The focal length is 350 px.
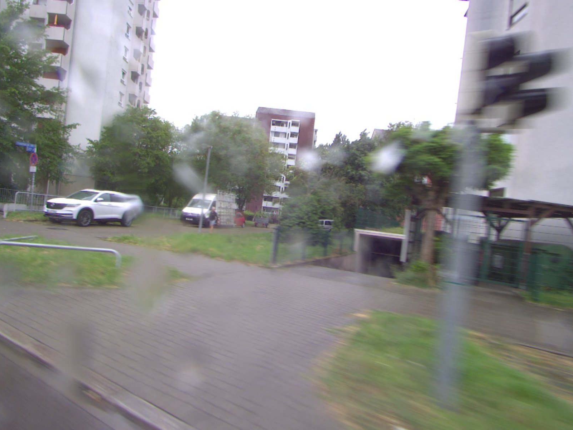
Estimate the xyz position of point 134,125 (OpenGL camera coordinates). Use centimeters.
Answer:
(-1599, 900, -3676)

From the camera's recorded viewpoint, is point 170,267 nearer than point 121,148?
Yes

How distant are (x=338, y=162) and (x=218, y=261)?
33.4 metres

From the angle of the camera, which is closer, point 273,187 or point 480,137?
point 480,137

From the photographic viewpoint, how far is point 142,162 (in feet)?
118

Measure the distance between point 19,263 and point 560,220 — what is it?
1523 cm

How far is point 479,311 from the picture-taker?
6.95m

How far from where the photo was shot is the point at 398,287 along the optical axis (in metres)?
8.83

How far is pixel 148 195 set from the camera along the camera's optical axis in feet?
125

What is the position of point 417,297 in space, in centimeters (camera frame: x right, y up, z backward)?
(283, -172, -774)

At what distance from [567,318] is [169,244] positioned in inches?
432

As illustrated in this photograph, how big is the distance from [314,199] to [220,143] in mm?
18622

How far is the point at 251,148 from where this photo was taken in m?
34.5

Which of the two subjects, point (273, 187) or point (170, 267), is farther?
point (273, 187)

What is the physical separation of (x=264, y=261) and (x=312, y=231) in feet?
28.4

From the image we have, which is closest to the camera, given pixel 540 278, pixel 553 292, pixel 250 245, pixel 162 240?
pixel 540 278

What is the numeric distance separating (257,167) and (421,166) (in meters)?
26.0

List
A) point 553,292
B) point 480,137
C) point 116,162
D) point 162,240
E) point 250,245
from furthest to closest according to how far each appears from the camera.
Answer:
point 116,162 → point 250,245 → point 162,240 → point 553,292 → point 480,137

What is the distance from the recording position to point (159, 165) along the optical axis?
40038mm

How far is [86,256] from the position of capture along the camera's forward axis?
724cm

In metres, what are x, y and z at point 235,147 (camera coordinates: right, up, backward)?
(-4.52, 5.71, -31.34)

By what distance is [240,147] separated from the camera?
3159 centimetres

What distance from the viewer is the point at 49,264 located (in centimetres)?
607
